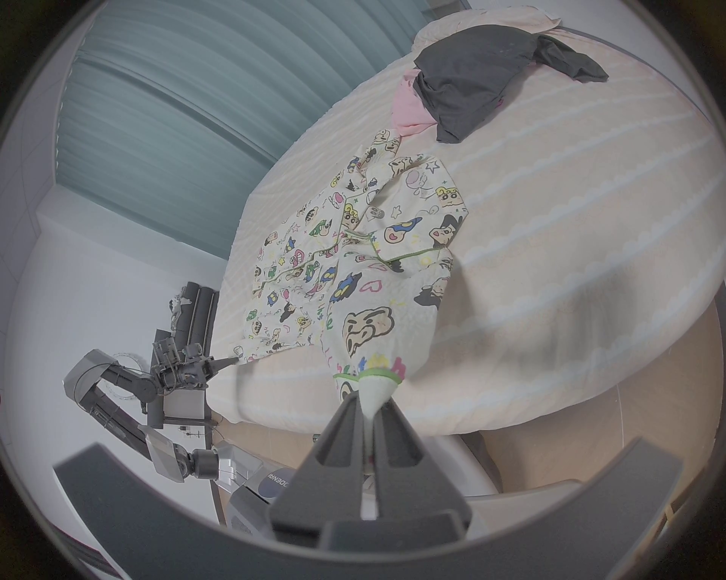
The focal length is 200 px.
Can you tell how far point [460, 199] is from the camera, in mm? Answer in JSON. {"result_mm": 232}
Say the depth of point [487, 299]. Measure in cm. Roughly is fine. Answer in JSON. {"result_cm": 18}
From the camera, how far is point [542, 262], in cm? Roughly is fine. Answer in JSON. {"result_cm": 16}
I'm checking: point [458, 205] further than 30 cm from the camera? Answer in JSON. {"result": false}
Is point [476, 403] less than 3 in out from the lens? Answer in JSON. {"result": false}
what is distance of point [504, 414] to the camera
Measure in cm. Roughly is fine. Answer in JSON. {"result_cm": 15}
